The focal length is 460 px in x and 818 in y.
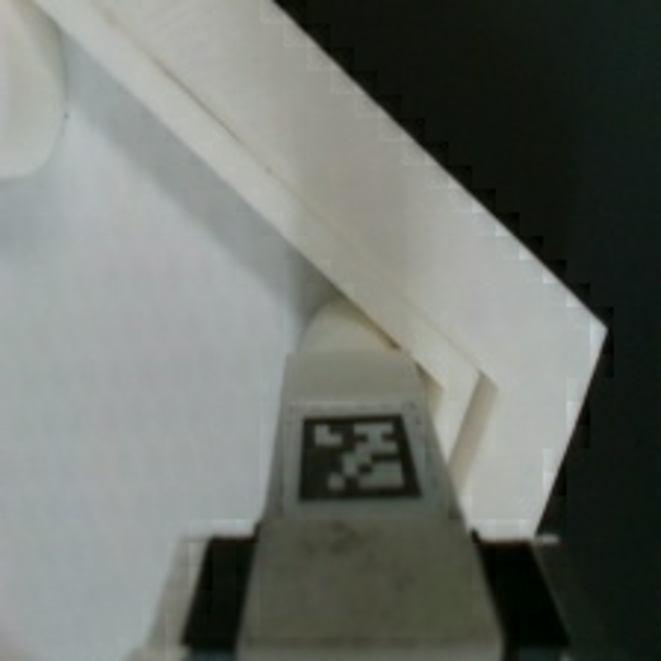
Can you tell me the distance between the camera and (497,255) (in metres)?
0.115

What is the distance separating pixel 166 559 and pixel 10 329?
0.065m

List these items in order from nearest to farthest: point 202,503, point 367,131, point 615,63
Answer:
point 367,131 → point 615,63 → point 202,503

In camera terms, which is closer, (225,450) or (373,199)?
(373,199)

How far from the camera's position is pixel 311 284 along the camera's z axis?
14.4 cm

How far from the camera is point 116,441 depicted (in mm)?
153

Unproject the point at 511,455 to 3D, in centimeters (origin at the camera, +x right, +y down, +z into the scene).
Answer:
(4.6, 1.9, 12.1)

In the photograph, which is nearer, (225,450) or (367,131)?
(367,131)

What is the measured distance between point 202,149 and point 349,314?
46 millimetres

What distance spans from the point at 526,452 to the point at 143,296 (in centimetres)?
11.6

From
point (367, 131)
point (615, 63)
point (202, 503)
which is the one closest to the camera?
point (367, 131)

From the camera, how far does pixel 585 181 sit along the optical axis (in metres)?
0.139

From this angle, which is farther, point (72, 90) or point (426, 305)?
point (72, 90)

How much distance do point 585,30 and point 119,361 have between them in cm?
15.2

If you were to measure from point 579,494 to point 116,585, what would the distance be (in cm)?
15.4

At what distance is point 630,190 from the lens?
138 mm

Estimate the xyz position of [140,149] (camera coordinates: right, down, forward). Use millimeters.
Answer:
(-59, -30, 142)

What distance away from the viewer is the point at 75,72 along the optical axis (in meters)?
0.140

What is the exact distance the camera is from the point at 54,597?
0.161 m

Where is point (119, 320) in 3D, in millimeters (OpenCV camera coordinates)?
(-68, -1, 148)

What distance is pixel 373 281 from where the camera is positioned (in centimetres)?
11.7

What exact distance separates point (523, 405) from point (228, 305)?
0.286 ft

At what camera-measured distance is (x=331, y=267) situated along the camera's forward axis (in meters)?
0.117
